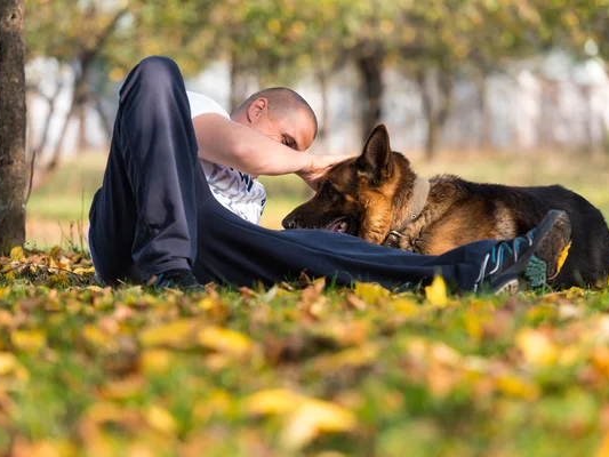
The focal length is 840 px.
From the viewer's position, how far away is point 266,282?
4392 mm

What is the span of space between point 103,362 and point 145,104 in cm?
181

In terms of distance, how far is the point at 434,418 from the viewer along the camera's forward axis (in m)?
2.00

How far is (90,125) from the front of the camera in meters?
42.9

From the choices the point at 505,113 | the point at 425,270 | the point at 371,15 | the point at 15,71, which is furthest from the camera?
the point at 505,113

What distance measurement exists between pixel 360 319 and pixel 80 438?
129cm

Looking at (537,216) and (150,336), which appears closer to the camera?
(150,336)

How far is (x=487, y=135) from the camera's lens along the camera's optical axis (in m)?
38.9

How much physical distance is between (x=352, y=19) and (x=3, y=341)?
529 inches

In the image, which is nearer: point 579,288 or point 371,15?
point 579,288

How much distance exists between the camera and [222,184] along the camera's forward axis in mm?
4745

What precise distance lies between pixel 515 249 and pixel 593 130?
33421 mm

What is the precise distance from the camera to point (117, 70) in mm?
17790

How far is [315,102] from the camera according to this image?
41.4 m

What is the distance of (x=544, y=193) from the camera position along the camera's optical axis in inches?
203

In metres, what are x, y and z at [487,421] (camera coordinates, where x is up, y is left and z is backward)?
(-0.45, -0.43, -1.96)

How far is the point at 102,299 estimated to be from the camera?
377 cm

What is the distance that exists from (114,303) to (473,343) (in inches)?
68.1

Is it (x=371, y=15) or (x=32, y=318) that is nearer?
(x=32, y=318)

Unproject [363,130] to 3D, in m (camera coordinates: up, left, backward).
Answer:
(2.49, -1.52, -21.35)

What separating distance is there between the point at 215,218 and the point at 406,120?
1507 inches

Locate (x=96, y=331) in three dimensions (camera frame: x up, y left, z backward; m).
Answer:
(-0.34, 0.68, -2.74)

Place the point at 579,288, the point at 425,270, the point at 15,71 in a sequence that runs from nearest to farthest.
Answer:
the point at 425,270
the point at 579,288
the point at 15,71
